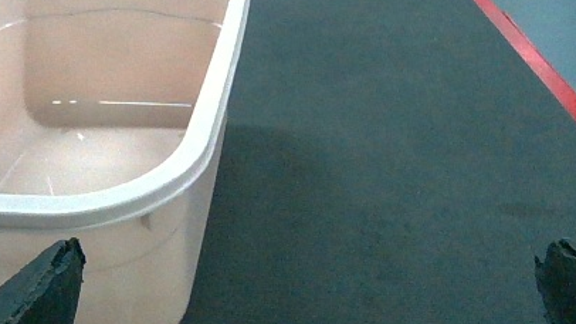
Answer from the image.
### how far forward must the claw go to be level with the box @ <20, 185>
~302mm

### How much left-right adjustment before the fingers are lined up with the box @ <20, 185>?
left: 208mm

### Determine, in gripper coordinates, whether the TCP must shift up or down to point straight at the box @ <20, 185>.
down

